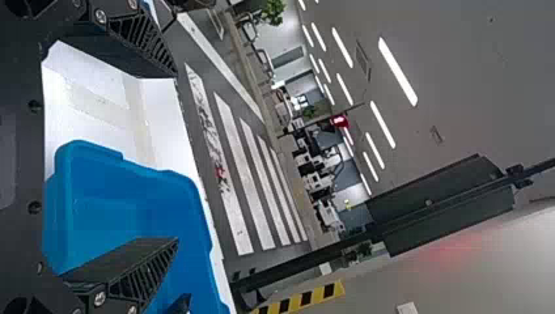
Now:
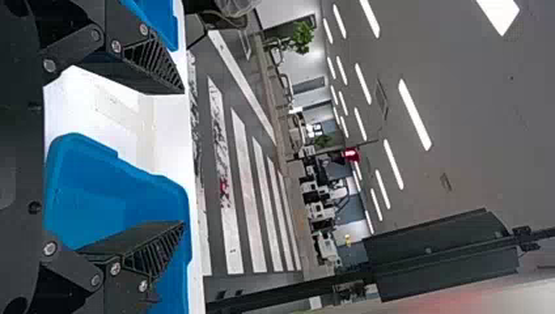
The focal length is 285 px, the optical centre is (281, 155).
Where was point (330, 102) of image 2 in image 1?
[311, 72]
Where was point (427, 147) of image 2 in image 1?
[414, 102]
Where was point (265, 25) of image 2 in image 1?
[233, 1]
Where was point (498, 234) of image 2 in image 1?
[492, 177]
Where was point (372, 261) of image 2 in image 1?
[377, 220]
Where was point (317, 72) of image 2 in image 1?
[294, 42]
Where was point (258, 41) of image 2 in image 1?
[229, 17]
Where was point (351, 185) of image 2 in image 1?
[343, 151]
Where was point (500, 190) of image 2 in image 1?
[489, 134]
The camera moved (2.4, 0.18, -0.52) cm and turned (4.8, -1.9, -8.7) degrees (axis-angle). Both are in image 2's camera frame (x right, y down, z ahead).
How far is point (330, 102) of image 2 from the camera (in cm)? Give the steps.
Same point in image 1: (311, 72)
Lens distortion: small
With the camera's turn undone = (311, 72) rotated by (-4.8, 1.9, 8.7) degrees = (330, 103)
Disparity in y = 103 - 102 = 1 px, too small to triangulate
Estimated depth ~ 672.8 cm
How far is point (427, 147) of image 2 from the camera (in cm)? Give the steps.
Same point in image 1: (414, 102)
Lens distortion: small
With the camera's turn undone = (414, 102) rotated by (-4.8, 1.9, 8.7) degrees = (429, 147)
Disparity in x = 429 - 427 = 2 px, too small to triangulate
Estimated depth ~ 438.8 cm
